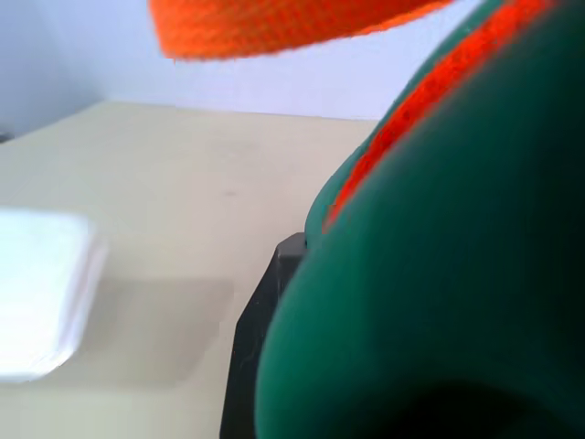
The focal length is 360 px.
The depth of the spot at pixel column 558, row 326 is 6 cm.
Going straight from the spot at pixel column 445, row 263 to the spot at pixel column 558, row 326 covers 2 cm.
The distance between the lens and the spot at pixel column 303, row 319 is 7 cm.
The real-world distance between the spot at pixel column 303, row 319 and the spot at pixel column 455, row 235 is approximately 3 cm.
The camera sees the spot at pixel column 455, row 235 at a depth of 6 cm.
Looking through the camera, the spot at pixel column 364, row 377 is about 6 cm away.
